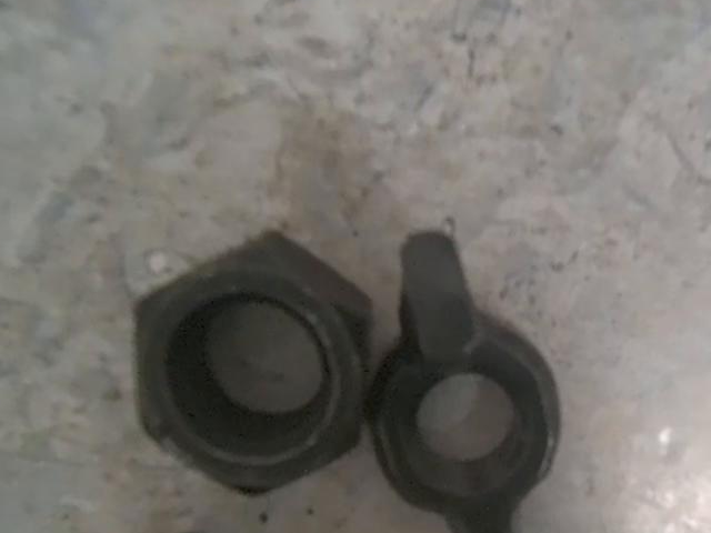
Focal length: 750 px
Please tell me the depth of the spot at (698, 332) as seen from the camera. 3.1 inches
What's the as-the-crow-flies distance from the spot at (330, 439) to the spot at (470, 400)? 0.7 inches
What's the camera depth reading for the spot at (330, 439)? 2.8 inches
